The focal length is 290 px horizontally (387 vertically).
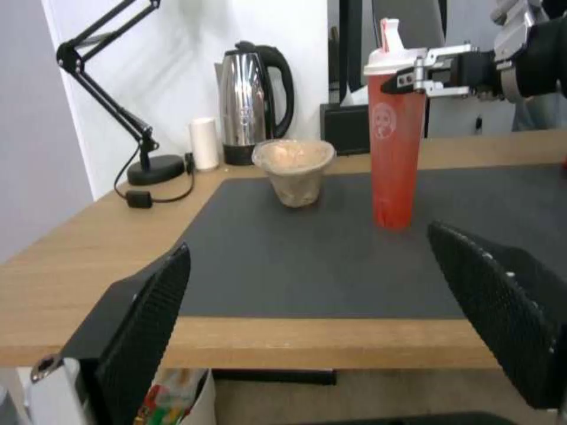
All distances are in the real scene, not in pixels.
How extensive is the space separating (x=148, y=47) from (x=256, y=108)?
0.386 metres

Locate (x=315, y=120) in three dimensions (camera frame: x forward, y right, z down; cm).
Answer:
(85.7, 9.4, -21.4)

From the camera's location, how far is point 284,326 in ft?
0.865

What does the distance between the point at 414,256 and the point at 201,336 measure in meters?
0.243

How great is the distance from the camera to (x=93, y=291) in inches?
13.42

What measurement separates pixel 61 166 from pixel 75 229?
1.683 feet

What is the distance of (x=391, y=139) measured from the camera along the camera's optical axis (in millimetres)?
369

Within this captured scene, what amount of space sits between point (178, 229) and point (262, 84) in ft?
1.307

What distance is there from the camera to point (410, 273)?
0.311 metres

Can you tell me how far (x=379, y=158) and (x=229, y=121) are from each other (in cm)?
46.2

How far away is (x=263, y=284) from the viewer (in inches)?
12.63

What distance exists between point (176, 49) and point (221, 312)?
0.746 m

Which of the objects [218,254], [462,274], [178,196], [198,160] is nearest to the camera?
[462,274]

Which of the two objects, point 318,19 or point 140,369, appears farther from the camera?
point 318,19

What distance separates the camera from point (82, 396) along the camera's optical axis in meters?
0.063

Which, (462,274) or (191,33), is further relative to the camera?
(191,33)

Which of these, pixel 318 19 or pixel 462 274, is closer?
pixel 462 274

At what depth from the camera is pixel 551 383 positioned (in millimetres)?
70

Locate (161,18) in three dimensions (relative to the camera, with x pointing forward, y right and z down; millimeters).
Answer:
(813, -350, -425)

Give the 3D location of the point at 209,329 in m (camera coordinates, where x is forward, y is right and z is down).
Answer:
(0.269, -0.069, 0.080)

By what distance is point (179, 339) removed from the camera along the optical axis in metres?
0.261

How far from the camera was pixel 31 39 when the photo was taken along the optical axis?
79.2cm

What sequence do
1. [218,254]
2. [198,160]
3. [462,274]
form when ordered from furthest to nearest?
[198,160] > [218,254] > [462,274]
